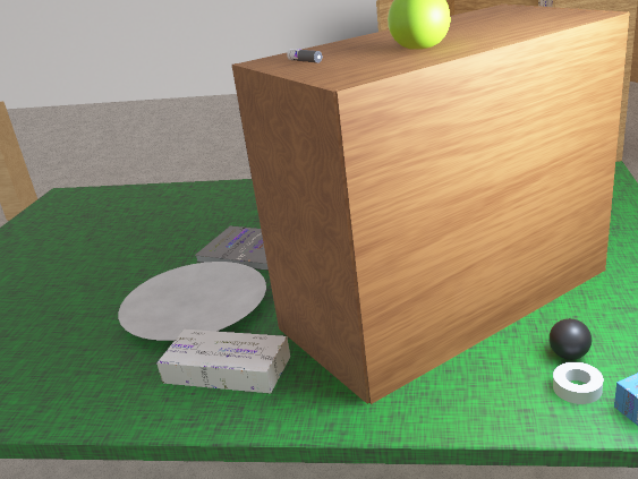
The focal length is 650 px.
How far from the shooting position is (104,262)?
1.34m

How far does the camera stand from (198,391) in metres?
0.93

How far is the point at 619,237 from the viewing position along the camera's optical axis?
117.4 cm

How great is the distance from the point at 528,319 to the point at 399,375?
247 millimetres

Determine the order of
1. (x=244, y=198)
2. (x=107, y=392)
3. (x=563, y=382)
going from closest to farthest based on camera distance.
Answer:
(x=563, y=382), (x=107, y=392), (x=244, y=198)

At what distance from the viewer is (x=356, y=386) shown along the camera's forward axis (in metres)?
0.87

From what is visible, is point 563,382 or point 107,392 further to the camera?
point 107,392

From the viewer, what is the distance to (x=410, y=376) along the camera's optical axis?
34.86 inches

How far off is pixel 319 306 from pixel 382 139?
26.7cm

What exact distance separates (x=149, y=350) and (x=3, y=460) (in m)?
1.26

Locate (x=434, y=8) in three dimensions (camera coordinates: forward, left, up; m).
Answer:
(0.773, -0.138, 0.276)

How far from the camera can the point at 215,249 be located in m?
1.29

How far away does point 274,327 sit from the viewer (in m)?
1.05

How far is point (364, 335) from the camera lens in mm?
810

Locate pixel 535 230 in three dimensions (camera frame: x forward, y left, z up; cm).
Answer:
(93.5, -31.6, 1.3)

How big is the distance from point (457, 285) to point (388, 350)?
0.434 feet

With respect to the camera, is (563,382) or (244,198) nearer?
(563,382)
